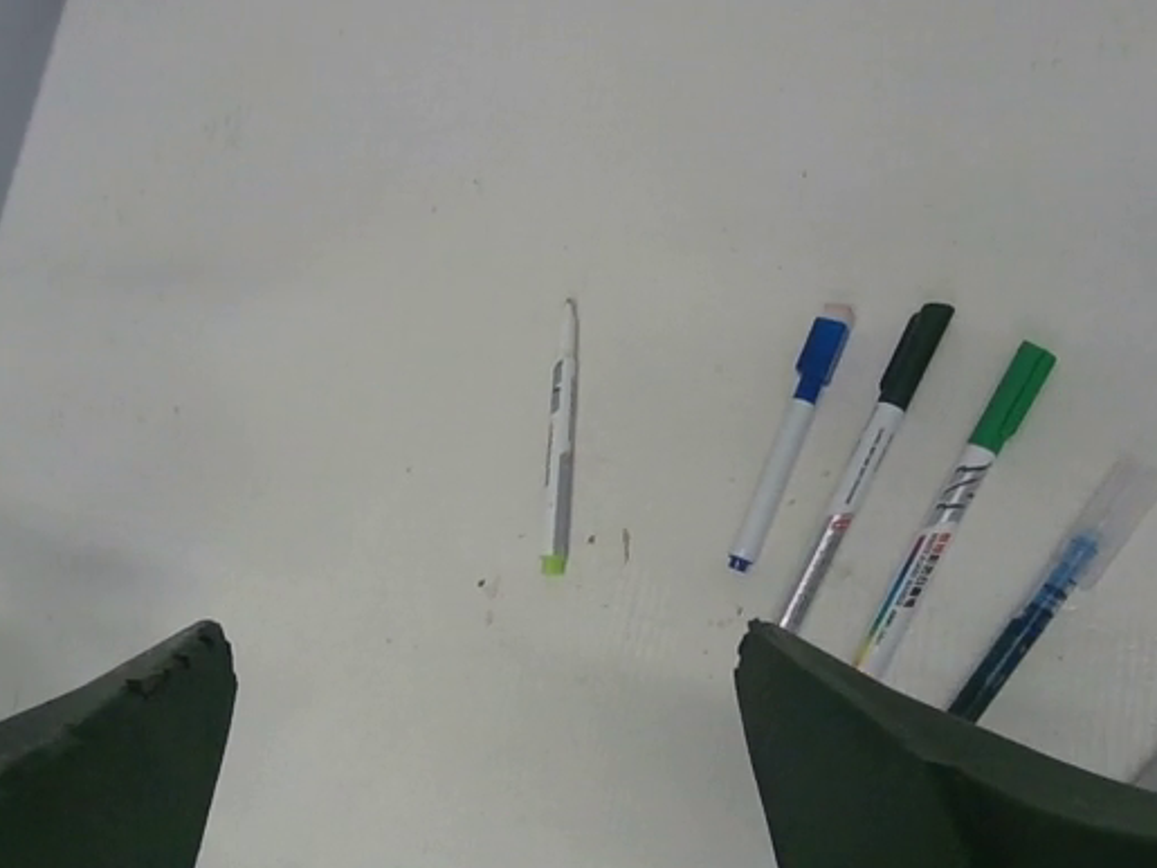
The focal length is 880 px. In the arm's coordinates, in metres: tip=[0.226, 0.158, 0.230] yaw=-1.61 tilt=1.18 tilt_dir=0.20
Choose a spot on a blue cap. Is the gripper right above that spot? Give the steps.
Blue cap: at (830, 336)
Where the gripper would land: (780, 695)
Gap right in the image ≈ 0.031 m
Gap up in the image ≈ 0.137 m
Image right, in the arm's axes = (cos(yaw), sin(yaw)) = (cos(-1.61), sin(-1.61)) = (-0.039, -0.999)
Image up, in the arm's axes = (-sin(yaw), cos(yaw)) = (0.999, -0.039)
Move = gap right × image right + gap up × image up = 0.031 × (-0.039, -0.999) + 0.137 × (0.999, -0.039) = (0.136, -0.036) m
Target = tip + move = (0.226, 0.158) + (0.136, -0.036) = (0.362, 0.122) m
Length of the move = √(0.136² + (-0.036)²) = 0.141 m
Lined up (within 0.02 m)? 0.141 ≥ 0.02, so no
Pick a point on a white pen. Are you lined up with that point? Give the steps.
White pen: at (565, 372)
Where the gripper would land: (780, 695)
Gap right in the image ≈ -0.085 m
Gap up in the image ≈ 0.147 m
Image right, in the arm's axes = (cos(yaw), sin(yaw)) = (cos(-1.61), sin(-1.61)) = (-0.039, -0.999)
Image up, in the arm's axes = (-sin(yaw), cos(yaw)) = (0.999, -0.039)
Move = gap right × image right + gap up × image up = -0.085 × (-0.039, -0.999) + 0.147 × (0.999, -0.039) = (0.150, 0.079) m
Target = tip + move = (0.226, 0.158) + (0.150, 0.079) = (0.376, 0.237) m
Length of the move = √(0.150² + 0.079²) = 0.170 m
Lined up (within 0.02 m)? 0.170 ≥ 0.02, so no
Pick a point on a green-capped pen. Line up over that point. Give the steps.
Green-capped pen: at (1023, 381)
Where the gripper would land: (780, 695)
Gap right in the image ≈ 0.092 m
Gap up in the image ≈ 0.104 m
Image right, in the arm's axes = (cos(yaw), sin(yaw)) = (cos(-1.61), sin(-1.61)) = (-0.039, -0.999)
Image up, in the arm's axes = (-sin(yaw), cos(yaw)) = (0.999, -0.039)
Move = gap right × image right + gap up × image up = 0.092 × (-0.039, -0.999) + 0.104 × (0.999, -0.039) = (0.100, -0.096) m
Target = tip + move = (0.226, 0.158) + (0.100, -0.096) = (0.326, 0.062) m
Length of the move = √(0.100² + (-0.096)²) = 0.139 m
Lined up before moving (within 0.02 m)? 0.139 ≥ 0.02, so no
